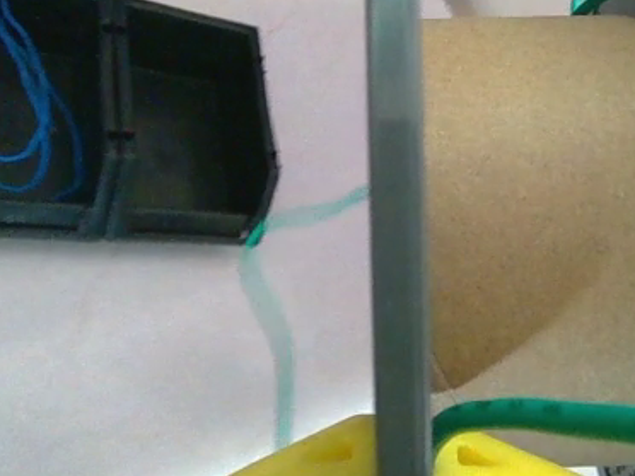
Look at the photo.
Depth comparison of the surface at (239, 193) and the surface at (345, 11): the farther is the surface at (345, 11).
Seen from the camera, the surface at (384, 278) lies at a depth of 51 millimeters.
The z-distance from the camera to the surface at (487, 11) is 894 millimeters.
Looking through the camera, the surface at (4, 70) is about 520 millimeters away.
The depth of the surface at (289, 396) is 550 millimeters.
